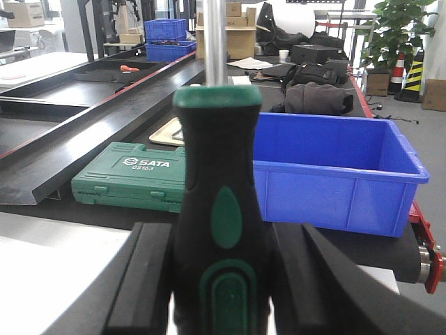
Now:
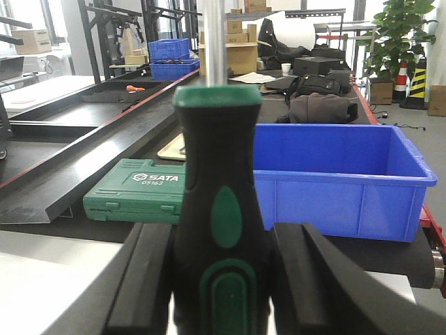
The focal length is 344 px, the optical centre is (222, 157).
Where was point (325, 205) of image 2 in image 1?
[316, 198]
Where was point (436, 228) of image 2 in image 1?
[424, 224]
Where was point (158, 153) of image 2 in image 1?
[150, 137]
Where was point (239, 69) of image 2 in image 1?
[236, 53]
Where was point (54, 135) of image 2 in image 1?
[43, 113]
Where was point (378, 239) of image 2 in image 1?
[366, 233]
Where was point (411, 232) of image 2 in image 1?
[400, 227]
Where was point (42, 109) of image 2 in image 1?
[33, 86]
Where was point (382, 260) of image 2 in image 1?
[370, 254]
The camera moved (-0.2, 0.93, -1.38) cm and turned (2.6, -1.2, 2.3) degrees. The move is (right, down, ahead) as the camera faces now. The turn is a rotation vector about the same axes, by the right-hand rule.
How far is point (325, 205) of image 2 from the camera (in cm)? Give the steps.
Same point in image 1: (316, 198)
Lens distortion: small
Without the rotation = (316, 198) rotated by (-2.6, 1.2, -2.3) degrees = (326, 210)
Parallax in y = 210 - 205 = 5 px, too small to triangulate
Depth ≈ 80.2 cm
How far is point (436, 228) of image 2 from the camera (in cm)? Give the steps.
Same point in image 1: (424, 224)
Lens distortion: small
Without the rotation = (424, 224) rotated by (-2.6, 1.2, -2.3) degrees = (439, 233)
Parallax in y = 233 - 228 = 5 px, too small to triangulate
Depth ≈ 83.8 cm
